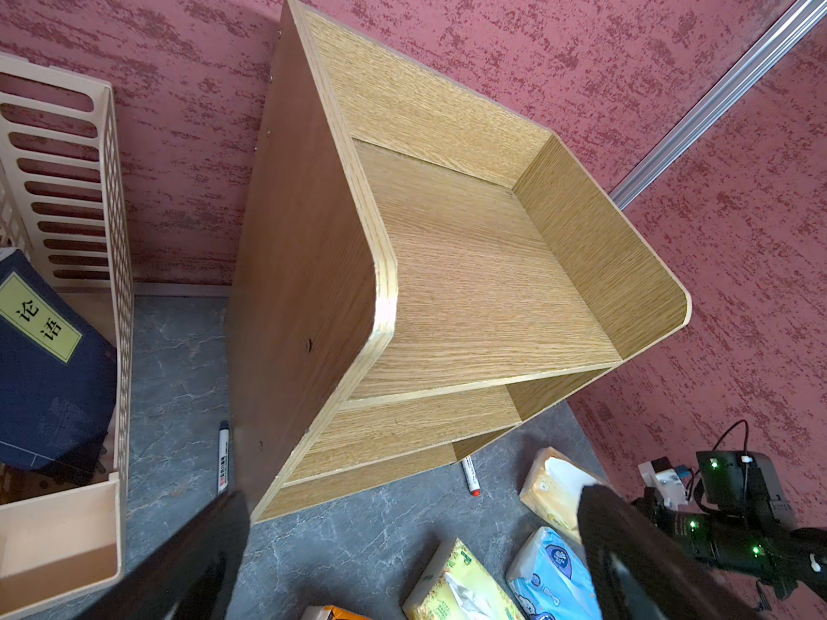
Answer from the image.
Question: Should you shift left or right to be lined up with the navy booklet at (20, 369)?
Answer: Left

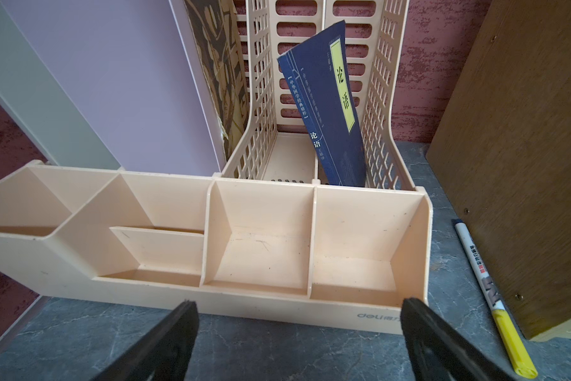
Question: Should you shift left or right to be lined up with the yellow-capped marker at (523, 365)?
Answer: Right

